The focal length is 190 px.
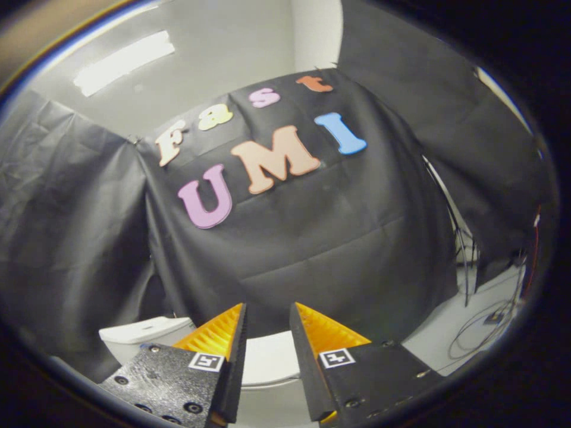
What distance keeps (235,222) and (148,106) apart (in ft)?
3.956

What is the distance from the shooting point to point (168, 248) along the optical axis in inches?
29.46

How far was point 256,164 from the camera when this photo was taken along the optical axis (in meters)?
0.792

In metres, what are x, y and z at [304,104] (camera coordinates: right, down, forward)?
(0.110, -0.650, 0.839)

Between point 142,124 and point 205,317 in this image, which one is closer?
point 205,317

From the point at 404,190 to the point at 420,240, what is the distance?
252mm

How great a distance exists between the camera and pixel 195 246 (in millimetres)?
750

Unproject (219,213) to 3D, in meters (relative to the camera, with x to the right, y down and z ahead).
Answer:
(-0.279, -0.002, 0.778)

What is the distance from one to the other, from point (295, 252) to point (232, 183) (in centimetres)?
42.8

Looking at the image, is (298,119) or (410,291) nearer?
(410,291)

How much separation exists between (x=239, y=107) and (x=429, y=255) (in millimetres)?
1277

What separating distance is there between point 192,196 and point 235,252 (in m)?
0.374

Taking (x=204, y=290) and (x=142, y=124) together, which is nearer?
(x=204, y=290)

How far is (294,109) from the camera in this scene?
838mm

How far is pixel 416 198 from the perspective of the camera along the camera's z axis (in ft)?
2.251

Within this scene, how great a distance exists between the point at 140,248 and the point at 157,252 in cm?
11.4

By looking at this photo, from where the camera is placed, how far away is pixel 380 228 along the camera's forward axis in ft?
2.180

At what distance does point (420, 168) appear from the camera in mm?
732

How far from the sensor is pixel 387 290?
62.7 cm

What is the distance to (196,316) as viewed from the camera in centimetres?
65.9

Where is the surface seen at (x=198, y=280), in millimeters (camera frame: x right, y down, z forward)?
(-368, 325, 712)
